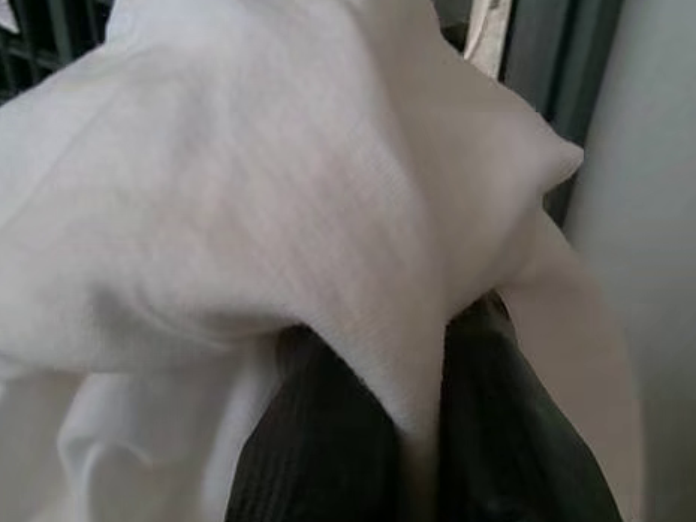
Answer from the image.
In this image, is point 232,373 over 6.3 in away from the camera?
No

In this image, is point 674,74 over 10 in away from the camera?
Yes

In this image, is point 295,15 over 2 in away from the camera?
Yes

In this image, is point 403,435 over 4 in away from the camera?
No

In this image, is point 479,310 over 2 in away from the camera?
Yes

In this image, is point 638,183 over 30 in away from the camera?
No

